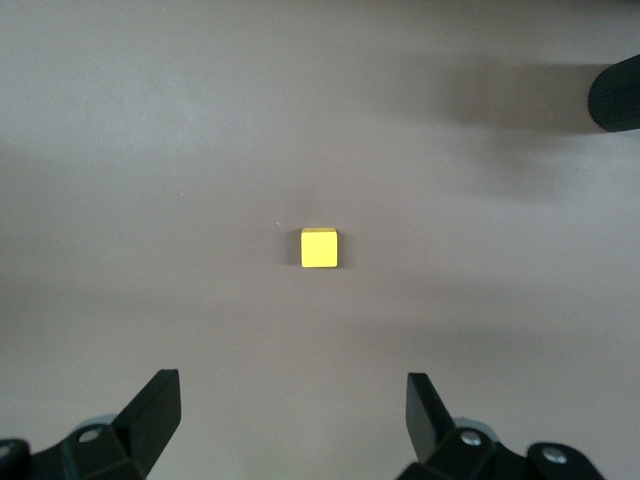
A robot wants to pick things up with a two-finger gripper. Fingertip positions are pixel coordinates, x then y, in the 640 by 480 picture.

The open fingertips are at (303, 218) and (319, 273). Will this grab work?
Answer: Yes

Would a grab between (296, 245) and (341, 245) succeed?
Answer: Yes

